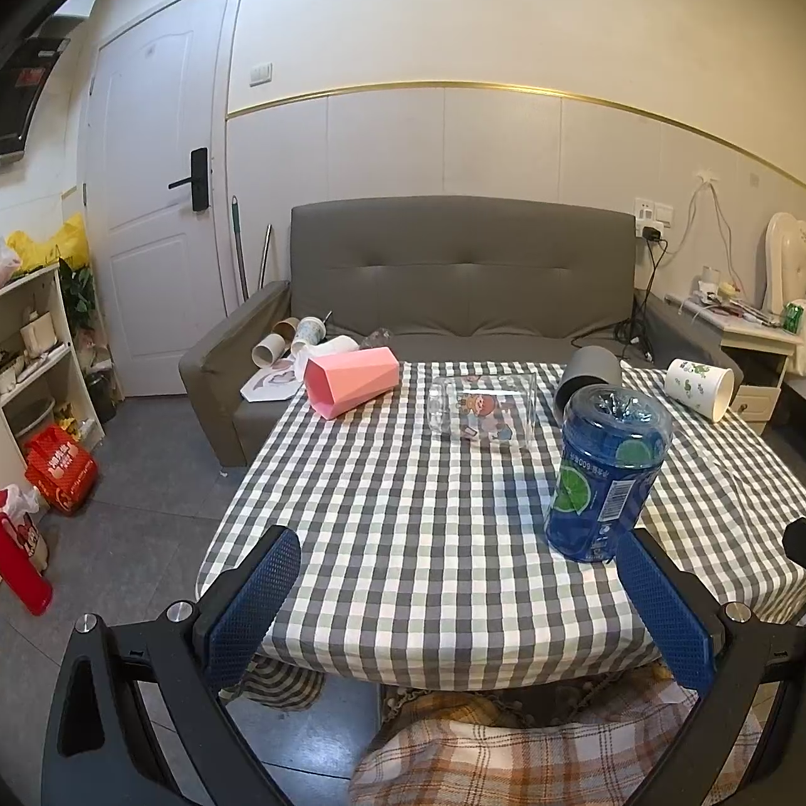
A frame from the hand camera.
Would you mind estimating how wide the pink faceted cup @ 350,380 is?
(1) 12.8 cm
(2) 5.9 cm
2
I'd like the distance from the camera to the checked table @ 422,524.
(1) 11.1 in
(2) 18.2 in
1
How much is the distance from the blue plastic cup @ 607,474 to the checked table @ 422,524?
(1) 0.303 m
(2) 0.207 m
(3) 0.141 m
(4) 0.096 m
3
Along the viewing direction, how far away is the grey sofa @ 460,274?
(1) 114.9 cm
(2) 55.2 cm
1
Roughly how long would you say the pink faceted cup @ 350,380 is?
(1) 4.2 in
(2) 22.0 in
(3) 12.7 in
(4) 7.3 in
1
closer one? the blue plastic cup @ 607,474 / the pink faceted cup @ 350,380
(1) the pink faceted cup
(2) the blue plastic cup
2
